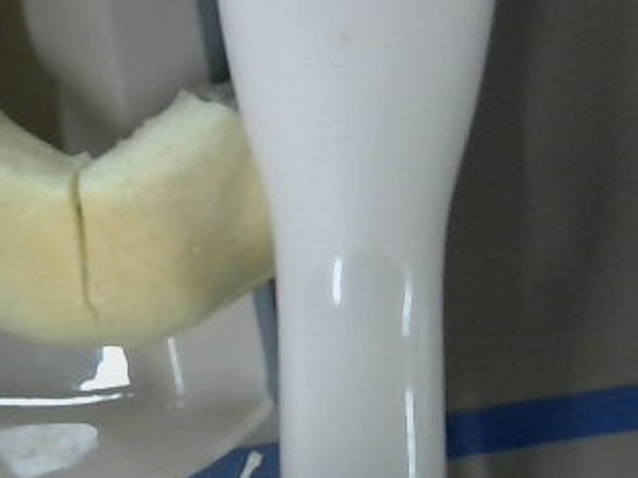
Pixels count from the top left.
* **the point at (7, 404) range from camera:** 0.188 metres
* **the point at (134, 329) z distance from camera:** 0.159 metres
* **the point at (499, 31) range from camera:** 0.177 metres
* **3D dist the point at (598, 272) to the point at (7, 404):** 0.121 metres
